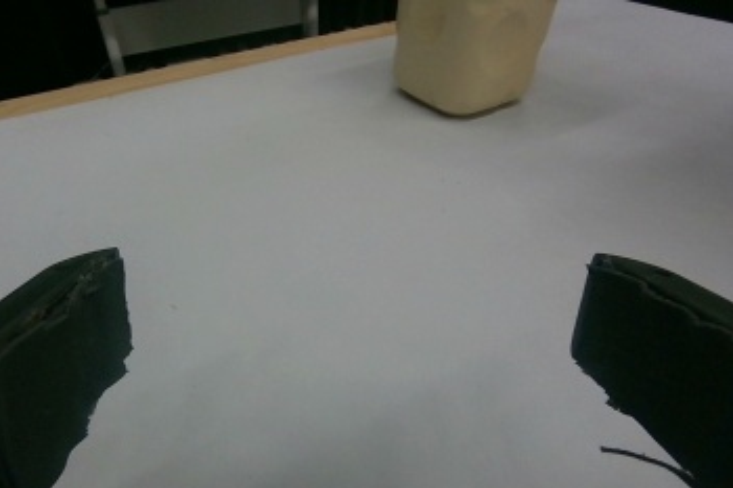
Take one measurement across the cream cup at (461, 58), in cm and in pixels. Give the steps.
Actual span ≈ 9.7 cm
Endpoints: (394, 58), (537, 58)
Apparent span = 537 − 394 = 143 px
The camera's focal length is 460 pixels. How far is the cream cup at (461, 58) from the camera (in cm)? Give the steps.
Depth = focal length × actual span ÷ apparent span = 460 × 9.7 ÷ 143 = 31.2 cm
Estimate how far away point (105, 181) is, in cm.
27.0
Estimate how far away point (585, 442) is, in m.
0.148
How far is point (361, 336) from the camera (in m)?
0.182
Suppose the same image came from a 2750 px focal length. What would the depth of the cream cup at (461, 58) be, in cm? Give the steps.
Depth = focal length × actual span ÷ apparent span = 2750 × 9.7 ÷ 143 = 186.5 cm
